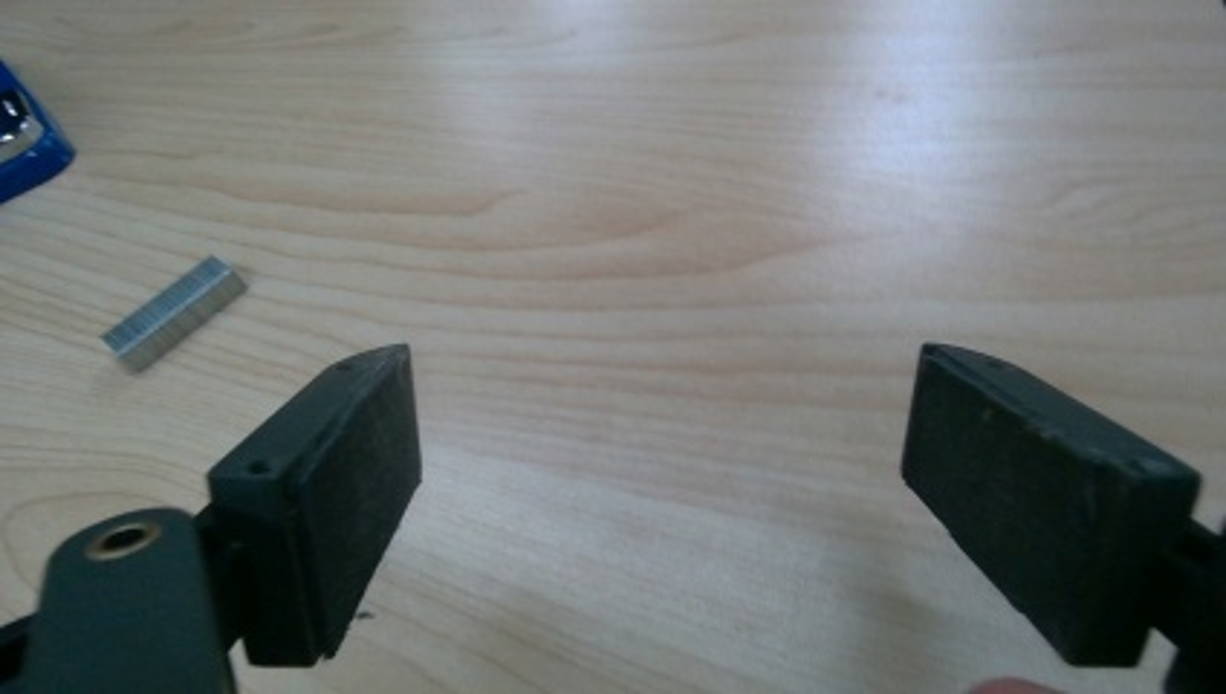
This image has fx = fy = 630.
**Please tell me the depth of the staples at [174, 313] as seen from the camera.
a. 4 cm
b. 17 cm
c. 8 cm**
b. 17 cm

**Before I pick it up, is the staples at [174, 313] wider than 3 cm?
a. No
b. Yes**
a. No

